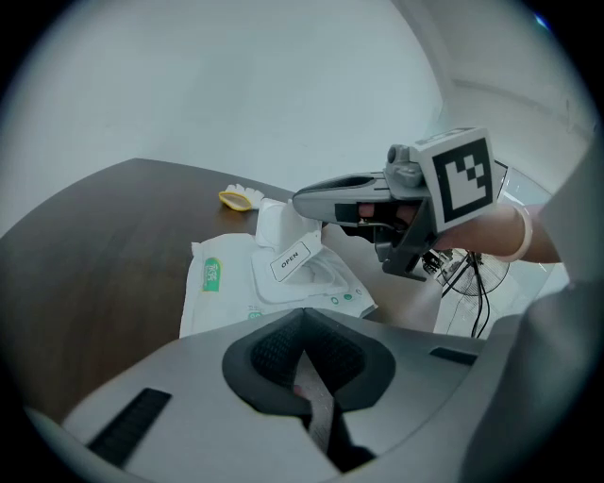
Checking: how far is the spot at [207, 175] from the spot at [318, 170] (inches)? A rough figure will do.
23in
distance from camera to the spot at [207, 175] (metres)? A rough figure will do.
It's about 0.43m away.
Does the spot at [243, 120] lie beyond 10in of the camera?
Yes
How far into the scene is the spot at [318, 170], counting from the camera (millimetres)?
I'd estimate 794mm.
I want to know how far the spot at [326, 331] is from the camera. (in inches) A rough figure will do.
I'd say 3in.
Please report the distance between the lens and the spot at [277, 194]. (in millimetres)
It's about 563mm away.
